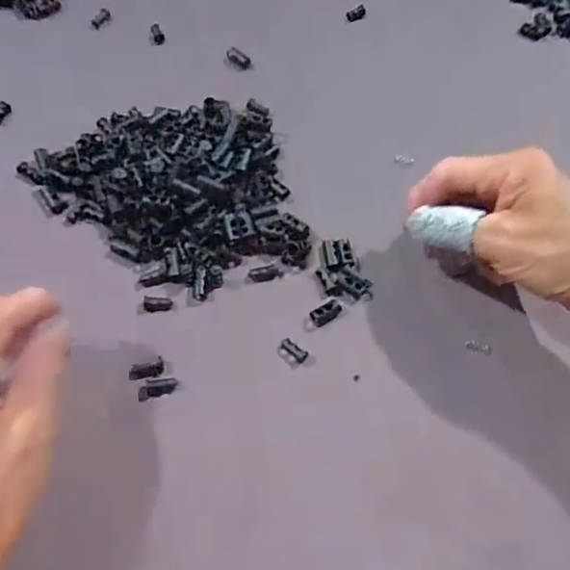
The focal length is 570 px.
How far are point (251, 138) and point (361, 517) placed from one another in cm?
24.8

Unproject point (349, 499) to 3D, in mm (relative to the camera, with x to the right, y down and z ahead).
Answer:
(33, 111, 294)

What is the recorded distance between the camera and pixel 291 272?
35.8cm

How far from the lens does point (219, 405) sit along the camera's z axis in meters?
0.314

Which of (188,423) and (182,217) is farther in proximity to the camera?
(182,217)

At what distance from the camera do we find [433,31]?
1.666ft

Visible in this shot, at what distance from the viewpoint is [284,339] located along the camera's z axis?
1.088 ft

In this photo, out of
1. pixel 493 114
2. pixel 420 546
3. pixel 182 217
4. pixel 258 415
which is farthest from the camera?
pixel 493 114

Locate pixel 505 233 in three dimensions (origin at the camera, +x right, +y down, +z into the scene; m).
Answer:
(0.113, -0.026, 0.292)

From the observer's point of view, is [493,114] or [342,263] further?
[493,114]

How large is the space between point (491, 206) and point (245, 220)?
14.4 cm

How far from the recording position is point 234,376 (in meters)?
0.323

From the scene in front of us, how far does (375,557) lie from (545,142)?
361mm

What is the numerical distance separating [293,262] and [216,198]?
0.063m

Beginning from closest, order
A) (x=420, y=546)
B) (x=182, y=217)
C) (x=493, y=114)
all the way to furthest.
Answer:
(x=420, y=546) < (x=182, y=217) < (x=493, y=114)

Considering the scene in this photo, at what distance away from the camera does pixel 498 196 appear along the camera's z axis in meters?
0.303

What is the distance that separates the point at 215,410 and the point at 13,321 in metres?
0.114

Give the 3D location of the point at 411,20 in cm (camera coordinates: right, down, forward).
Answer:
(11.3, -23.6, 51.0)

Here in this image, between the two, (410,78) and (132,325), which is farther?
(410,78)

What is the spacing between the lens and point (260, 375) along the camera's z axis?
0.325 m

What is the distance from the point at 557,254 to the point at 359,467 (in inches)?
5.78

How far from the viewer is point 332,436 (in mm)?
310

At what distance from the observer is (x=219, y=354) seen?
0.329 metres
